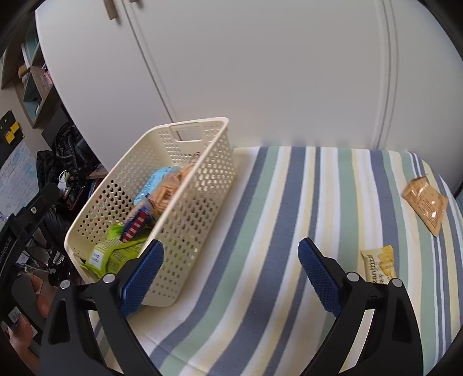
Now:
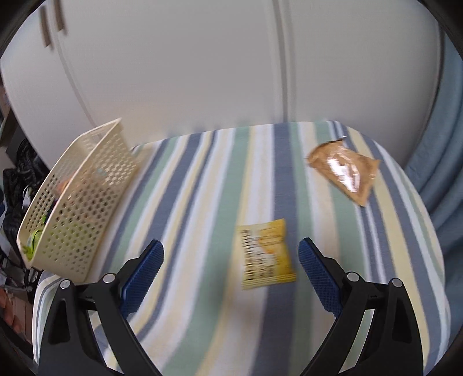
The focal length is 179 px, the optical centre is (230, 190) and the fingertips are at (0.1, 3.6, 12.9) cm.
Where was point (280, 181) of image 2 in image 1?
[383, 209]
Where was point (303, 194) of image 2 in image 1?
[400, 224]
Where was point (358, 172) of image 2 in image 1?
[435, 207]
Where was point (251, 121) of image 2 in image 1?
[349, 143]
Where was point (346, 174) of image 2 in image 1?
[428, 208]
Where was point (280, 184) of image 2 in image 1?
[383, 212]
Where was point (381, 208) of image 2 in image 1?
[445, 239]
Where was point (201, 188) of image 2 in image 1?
[319, 210]
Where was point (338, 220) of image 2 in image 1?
[422, 248]
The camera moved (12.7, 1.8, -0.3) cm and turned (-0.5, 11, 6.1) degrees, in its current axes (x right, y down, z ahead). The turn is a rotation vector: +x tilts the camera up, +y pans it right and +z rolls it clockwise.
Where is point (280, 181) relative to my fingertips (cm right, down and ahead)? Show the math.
In image 1: (383, 209)
Lens distortion: too large to triangulate
Estimated depth: about 23.8 cm
Right of the camera: about 6.8 cm
Down from the camera: about -1.3 cm
From the fingertips = (right, down, depth) - fingertips = (6.8, -1.3, 23.8) - (0.1, 3.6, 12.9) = (6.7, -4.9, 10.9) cm
Would the fingertips close on that exact spot? no
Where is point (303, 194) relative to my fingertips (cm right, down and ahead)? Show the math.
In image 1: (400, 224)
Lens distortion: too large to triangulate
Estimated depth: about 21.8 cm
Right of the camera: about 9.4 cm
Down from the camera: about 0.5 cm
From the fingertips = (right, down, depth) - fingertips = (9.4, 0.5, 21.8) - (0.1, 3.6, 12.9) = (9.3, -3.1, 8.9) cm
Would the fingertips close on that exact spot? no
